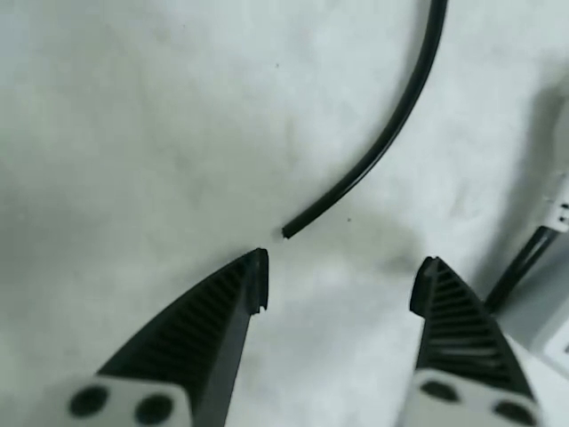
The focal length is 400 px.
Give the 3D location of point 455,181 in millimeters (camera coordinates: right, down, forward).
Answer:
(47, -10, 118)

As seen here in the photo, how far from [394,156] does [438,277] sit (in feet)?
0.120

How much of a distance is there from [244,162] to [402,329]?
2.89 inches

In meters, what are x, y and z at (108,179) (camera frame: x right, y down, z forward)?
(-0.056, -0.010, 0.121)

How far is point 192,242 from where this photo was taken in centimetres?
12.5

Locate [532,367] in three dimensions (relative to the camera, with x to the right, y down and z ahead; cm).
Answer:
(7.8, 5.1, 13.2)

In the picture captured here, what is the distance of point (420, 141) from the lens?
11.5 cm

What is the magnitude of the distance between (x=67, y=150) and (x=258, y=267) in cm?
6.6

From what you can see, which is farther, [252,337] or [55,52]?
[252,337]

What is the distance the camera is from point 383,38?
4.27 inches

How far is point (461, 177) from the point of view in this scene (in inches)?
4.62

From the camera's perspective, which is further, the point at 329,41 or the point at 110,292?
the point at 110,292

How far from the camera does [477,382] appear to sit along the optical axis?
0.079m

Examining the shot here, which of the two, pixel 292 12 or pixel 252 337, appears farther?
pixel 252 337

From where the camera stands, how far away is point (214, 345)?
0.293ft

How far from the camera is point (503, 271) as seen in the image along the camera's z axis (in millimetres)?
125

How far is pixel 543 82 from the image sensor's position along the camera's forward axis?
0.110 metres

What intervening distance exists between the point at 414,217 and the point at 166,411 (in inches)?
3.31

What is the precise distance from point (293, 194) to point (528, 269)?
0.075 metres

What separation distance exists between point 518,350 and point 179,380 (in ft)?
0.357

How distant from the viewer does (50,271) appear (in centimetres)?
12.9
